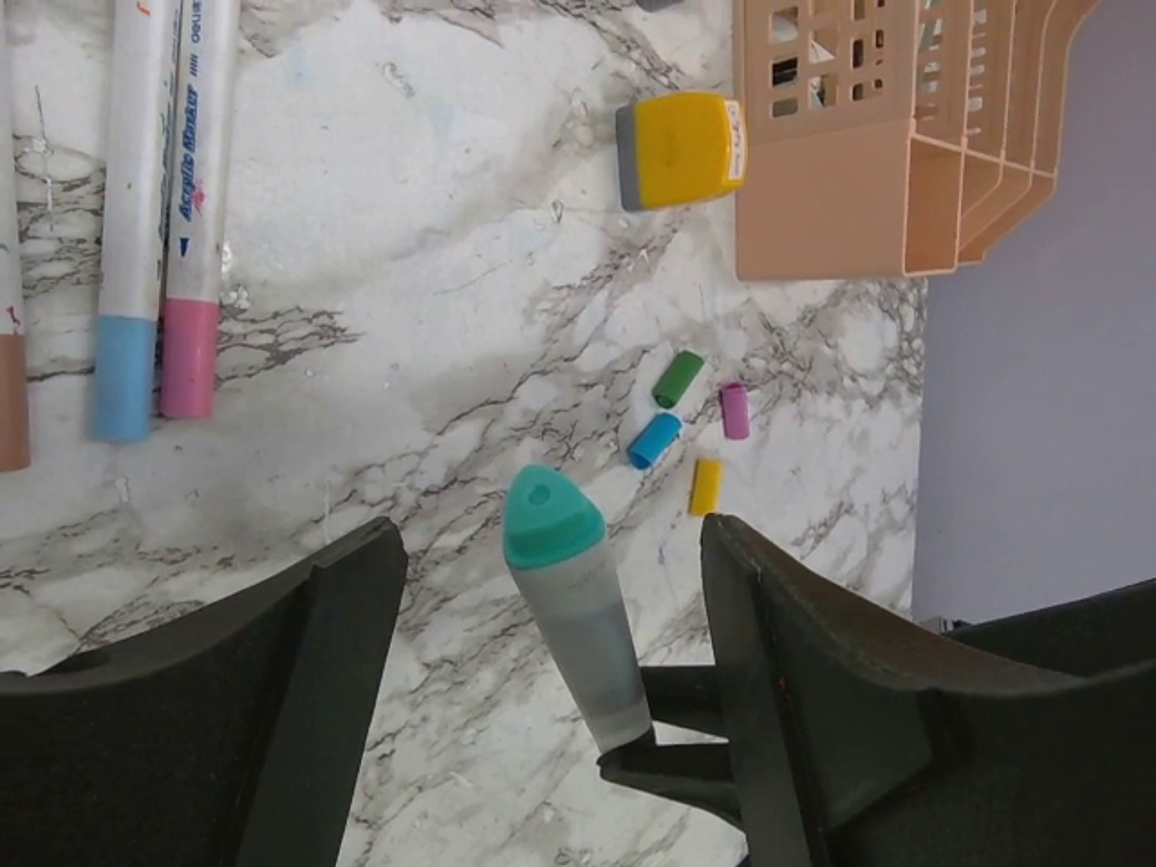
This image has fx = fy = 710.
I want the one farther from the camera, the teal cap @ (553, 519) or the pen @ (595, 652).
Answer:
The farther one is the pen.
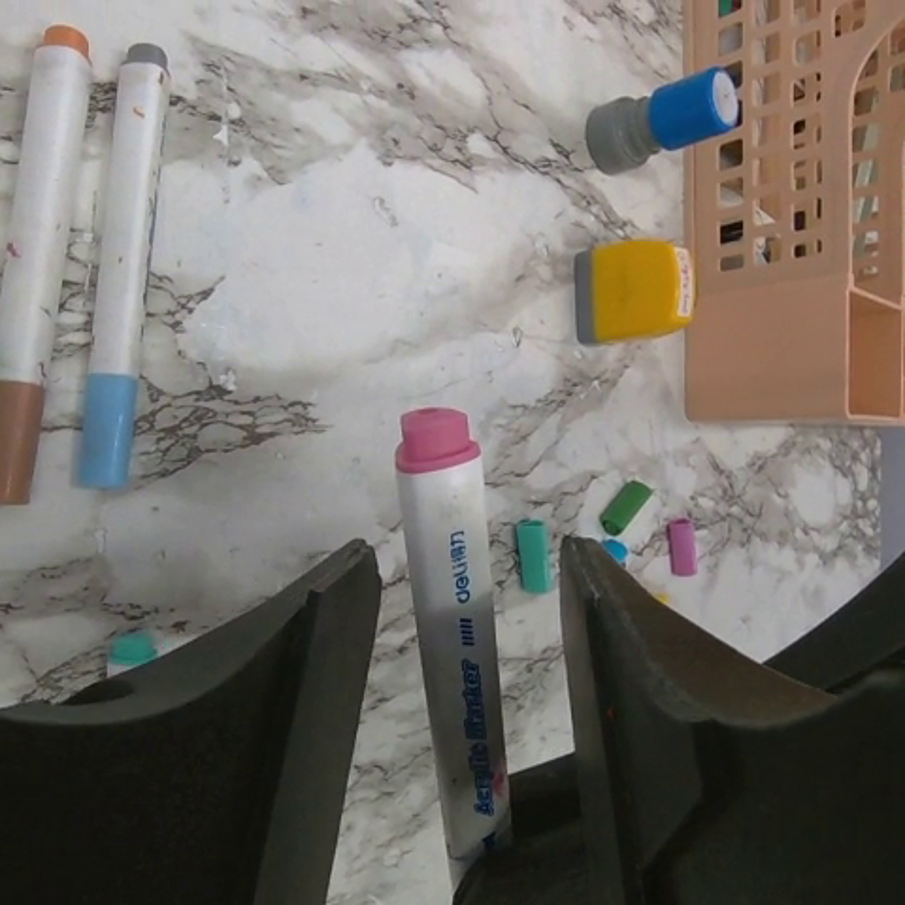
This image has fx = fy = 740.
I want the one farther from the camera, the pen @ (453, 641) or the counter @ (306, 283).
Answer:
The farther one is the counter.
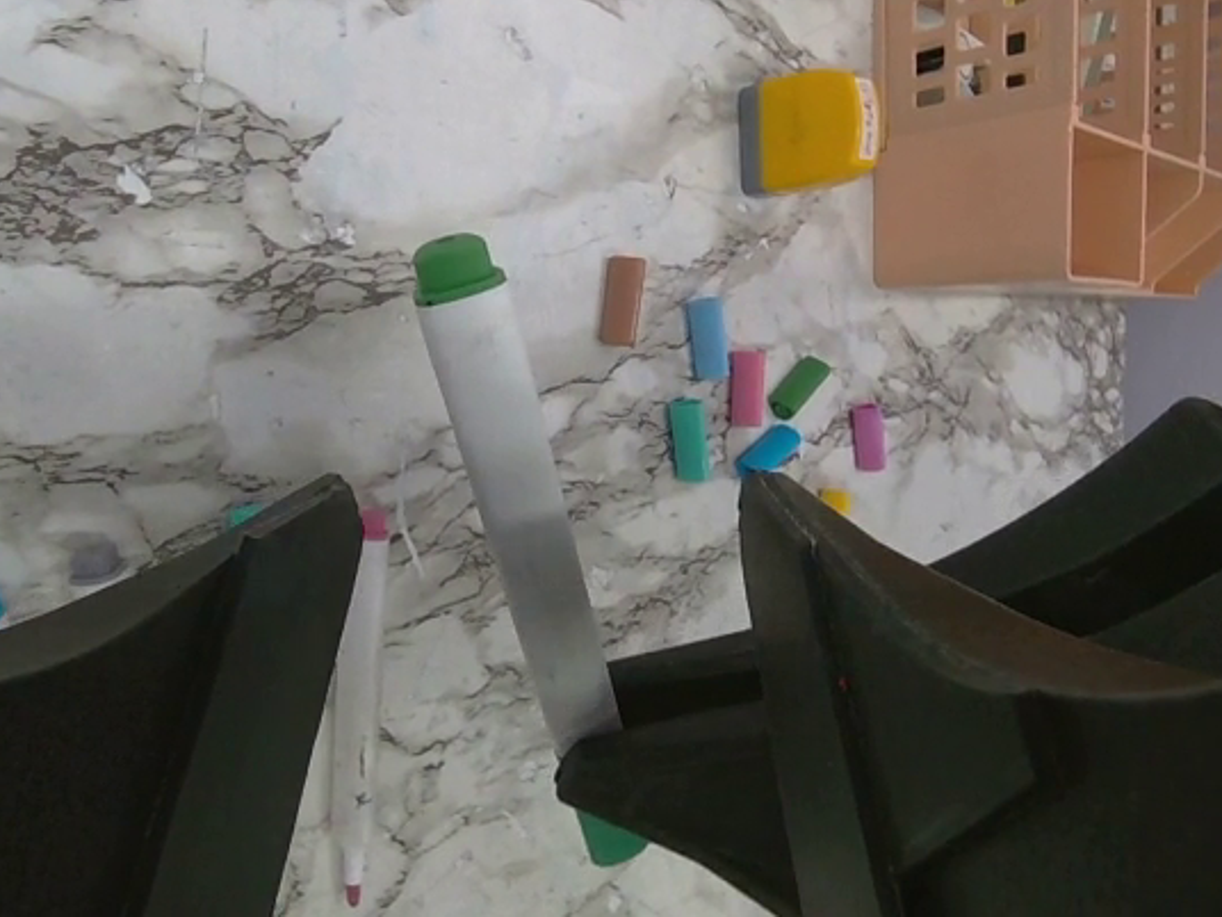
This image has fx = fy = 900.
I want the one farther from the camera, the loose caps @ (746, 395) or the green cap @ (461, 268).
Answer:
The farther one is the loose caps.
